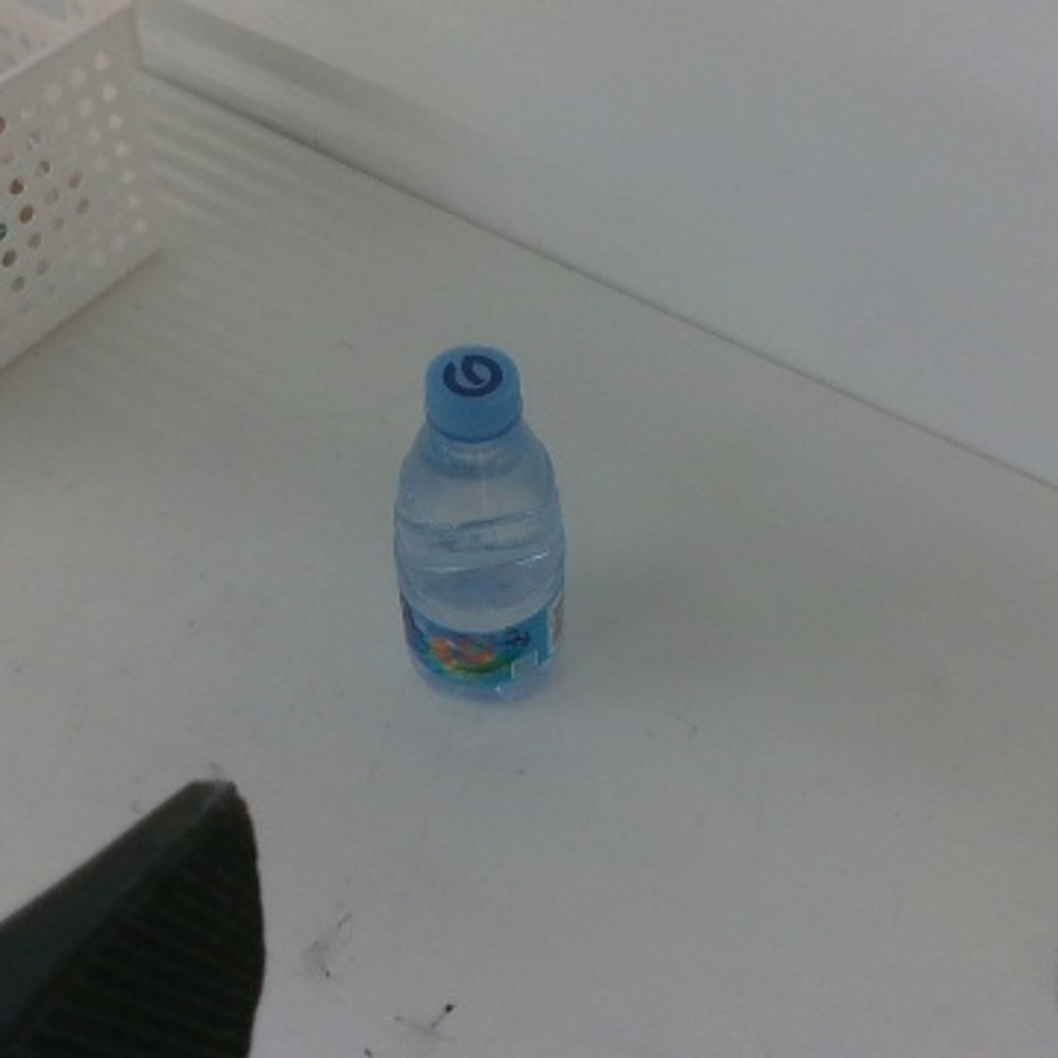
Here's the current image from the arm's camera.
[request] What's the minimum gripper opening that fits around the bottle?
A) 6.1 centimetres B) 20.2 centimetres C) 3.4 centimetres D) 11.1 centimetres
[reply] A) 6.1 centimetres
[request] Camera-to-bottle range?
A) 74.2 centimetres B) 47.2 centimetres
[reply] B) 47.2 centimetres
